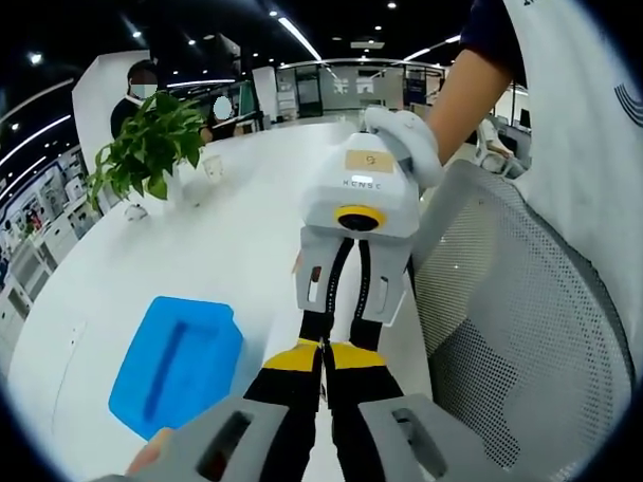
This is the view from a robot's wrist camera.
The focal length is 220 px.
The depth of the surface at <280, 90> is 4926 mm.
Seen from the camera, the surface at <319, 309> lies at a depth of 156 mm.
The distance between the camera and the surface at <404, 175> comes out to 110 mm.
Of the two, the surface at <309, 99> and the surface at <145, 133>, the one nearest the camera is the surface at <145, 133>.
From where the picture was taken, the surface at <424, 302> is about 280 mm away.
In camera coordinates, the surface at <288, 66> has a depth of 4500 mm.
